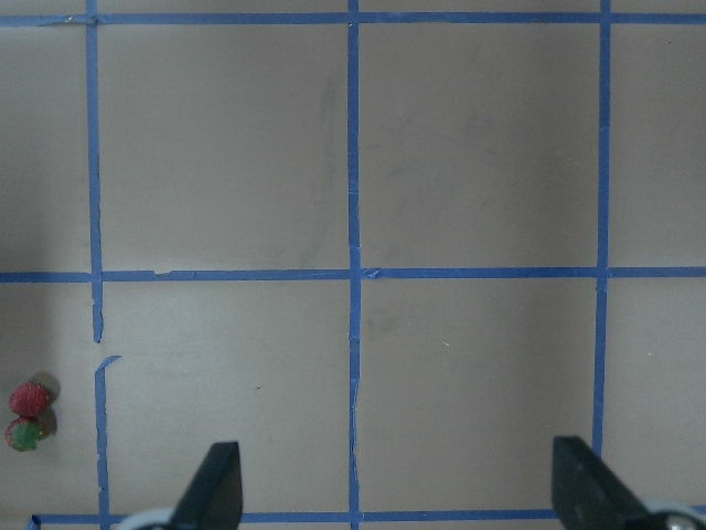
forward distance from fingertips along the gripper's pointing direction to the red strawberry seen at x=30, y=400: 0.299m
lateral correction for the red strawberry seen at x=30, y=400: left
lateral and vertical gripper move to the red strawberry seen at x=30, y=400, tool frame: 0.315m to the left; 0.098m down
